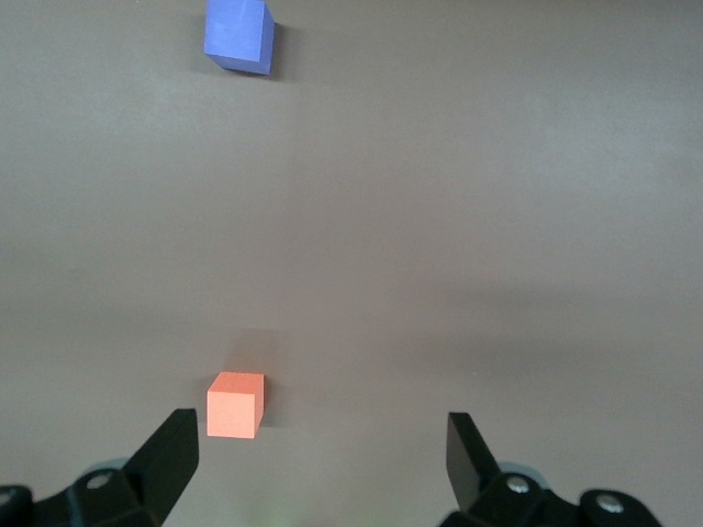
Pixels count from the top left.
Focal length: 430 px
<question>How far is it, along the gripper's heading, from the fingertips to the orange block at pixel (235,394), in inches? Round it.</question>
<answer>14 inches</answer>
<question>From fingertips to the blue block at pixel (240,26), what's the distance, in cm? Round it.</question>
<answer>43 centimetres</answer>
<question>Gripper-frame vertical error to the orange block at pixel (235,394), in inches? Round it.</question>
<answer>down: 6 inches</answer>
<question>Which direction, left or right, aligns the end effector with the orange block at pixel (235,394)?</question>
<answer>left</answer>
